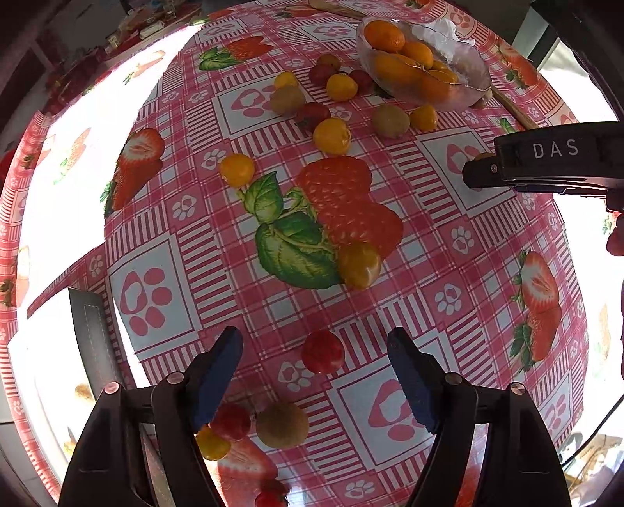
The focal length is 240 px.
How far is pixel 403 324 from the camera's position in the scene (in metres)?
0.124

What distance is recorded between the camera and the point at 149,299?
12.7cm

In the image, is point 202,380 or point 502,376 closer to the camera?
point 202,380

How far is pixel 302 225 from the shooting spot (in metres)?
0.136

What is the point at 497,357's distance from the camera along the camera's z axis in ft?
0.386

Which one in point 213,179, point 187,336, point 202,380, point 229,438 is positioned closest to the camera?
point 202,380

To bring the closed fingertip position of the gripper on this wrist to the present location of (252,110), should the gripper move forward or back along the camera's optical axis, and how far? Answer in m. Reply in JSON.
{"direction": "forward", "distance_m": 0.026}

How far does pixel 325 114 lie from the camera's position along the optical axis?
135 millimetres

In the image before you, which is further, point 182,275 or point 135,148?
point 135,148

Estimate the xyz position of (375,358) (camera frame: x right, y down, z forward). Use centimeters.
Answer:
(3.3, 5.0, 12.0)

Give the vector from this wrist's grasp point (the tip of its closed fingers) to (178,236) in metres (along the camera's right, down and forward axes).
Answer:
(-0.086, -0.053, 0.005)

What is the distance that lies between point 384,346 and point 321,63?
0.223 meters

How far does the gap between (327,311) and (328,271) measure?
2.1 cm

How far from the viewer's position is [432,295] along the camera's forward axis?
0.127 meters

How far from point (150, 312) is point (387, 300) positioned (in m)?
0.145

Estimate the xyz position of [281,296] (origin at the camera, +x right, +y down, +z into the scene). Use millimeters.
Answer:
(-18, 17, 128)

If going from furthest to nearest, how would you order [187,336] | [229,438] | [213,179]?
[213,179]
[187,336]
[229,438]

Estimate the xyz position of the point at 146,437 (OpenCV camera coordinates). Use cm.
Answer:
(-11.8, 12.0, 10.5)

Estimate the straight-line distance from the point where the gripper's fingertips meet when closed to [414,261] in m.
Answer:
0.069

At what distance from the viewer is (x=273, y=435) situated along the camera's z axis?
0.312 feet

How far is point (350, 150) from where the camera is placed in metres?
0.147

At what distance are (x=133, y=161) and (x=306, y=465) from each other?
10.35 inches

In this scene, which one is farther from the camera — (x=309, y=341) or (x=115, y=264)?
(x=115, y=264)

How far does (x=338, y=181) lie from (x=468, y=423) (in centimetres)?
13.9

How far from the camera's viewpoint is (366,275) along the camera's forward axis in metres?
0.115

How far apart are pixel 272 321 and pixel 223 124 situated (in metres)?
0.151

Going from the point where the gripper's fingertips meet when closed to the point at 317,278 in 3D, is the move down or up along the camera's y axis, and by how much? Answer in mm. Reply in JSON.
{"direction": "up", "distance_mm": 28}
